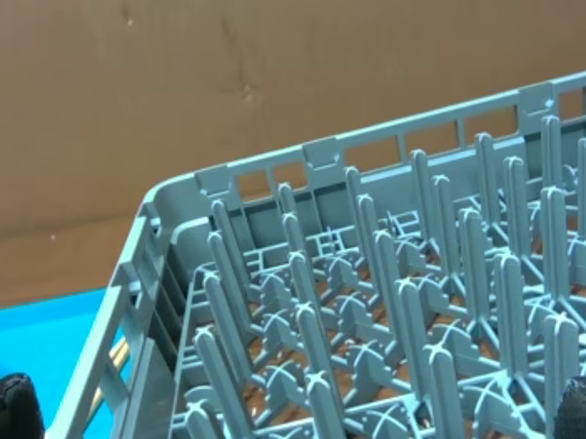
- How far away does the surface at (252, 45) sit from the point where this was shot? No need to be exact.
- 0.57 m
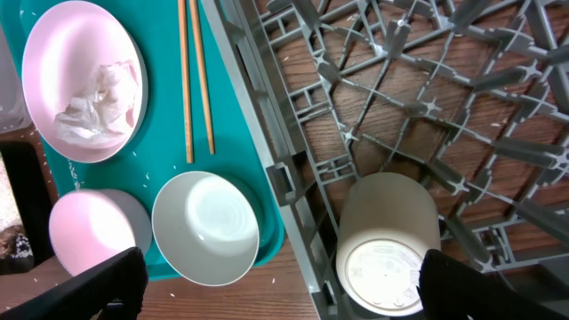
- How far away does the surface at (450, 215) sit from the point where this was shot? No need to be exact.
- 0.26 m
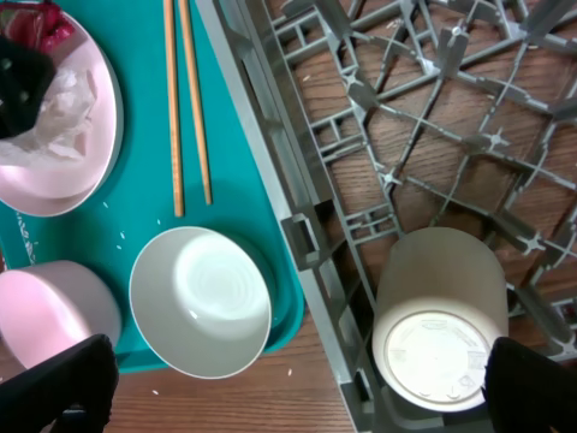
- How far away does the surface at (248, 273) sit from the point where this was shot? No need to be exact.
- 0.32 m
